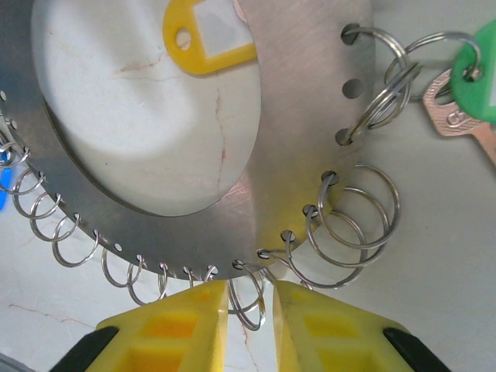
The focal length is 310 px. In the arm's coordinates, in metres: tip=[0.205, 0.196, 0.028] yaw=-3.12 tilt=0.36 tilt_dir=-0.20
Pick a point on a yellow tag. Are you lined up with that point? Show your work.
Yellow tag: at (191, 60)
Where the gripper would land: (262, 271)
Gap right in the image ≈ -0.024 m
Gap up in the image ≈ 0.068 m
Image right, in the arm's axes = (cos(yaw), sin(yaw)) = (cos(-3.12), sin(-3.12)) = (-1.000, -0.022)
Image up, in the arm's axes = (-sin(yaw), cos(yaw)) = (0.022, -1.000)
Move = gap right × image right + gap up × image up = -0.024 × (-1.000, -0.022) + 0.068 × (0.022, -1.000) = (0.025, -0.067) m
New position = tip + move = (0.205, 0.196) + (0.025, -0.067) = (0.230, 0.129) m
Distance to move = √(0.025² + (-0.067)²) = 0.072 m
Lined up (within 0.02 m)? 0.072 ≥ 0.02, so no
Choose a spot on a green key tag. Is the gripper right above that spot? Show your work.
Green key tag: at (474, 96)
Where the gripper would land: (262, 271)
Gap right in the image ≈ 0.047 m
Gap up in the image ≈ 0.060 m
Image right, in the arm's axes = (cos(yaw), sin(yaw)) = (cos(-3.12), sin(-3.12)) = (-1.000, -0.022)
Image up, in the arm's axes = (-sin(yaw), cos(yaw)) = (0.022, -1.000)
Move = gap right × image right + gap up × image up = 0.047 × (-1.000, -0.022) + 0.060 × (0.022, -1.000) = (-0.046, -0.061) m
New position = tip + move = (0.205, 0.196) + (-0.046, -0.061) = (0.159, 0.135) m
Distance to move = √((-0.046)² + (-0.061)²) = 0.076 m
Lined up (within 0.02 m)? 0.076 ≥ 0.02, so no
